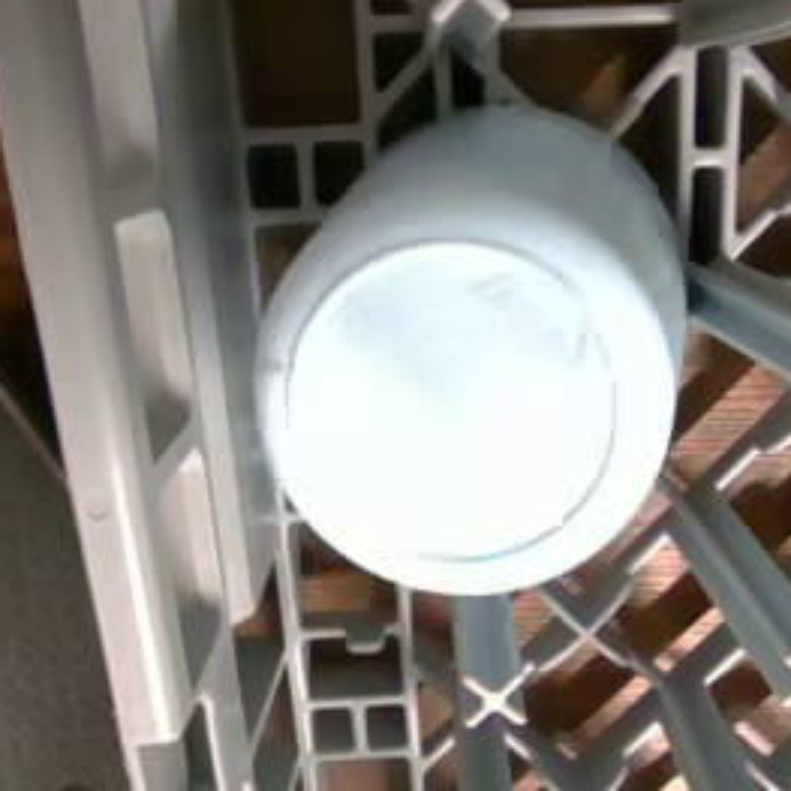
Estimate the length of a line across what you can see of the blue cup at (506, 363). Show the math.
Actual size ≈ 5.6 cm
Edge pixels: (295, 257), (668, 444)
Size in the image = sqrt((668 - 295)^2 + (444 - 257)^2) = 417 px
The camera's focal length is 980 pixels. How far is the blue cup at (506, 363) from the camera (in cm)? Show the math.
Depth = focal length * actual size / size in the image = 980 * 5.6 / 417 = 13.2 cm
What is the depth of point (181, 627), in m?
0.160
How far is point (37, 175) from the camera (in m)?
0.121
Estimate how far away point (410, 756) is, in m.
0.262
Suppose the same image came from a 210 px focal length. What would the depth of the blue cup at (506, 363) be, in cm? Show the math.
Depth = focal length * actual size / size in the image = 210 * 5.6 / 417 = 2.8 cm
